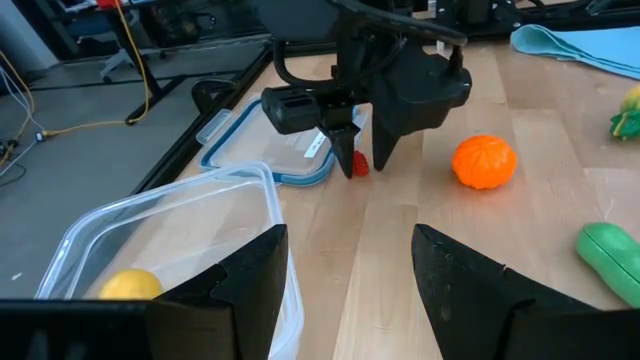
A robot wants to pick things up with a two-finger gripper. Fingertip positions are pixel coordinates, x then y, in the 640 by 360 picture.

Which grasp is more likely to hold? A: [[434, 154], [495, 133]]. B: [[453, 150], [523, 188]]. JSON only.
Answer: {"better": "B", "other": "misses"}

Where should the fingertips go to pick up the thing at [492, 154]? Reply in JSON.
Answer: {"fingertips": [[440, 165], [526, 178]]}

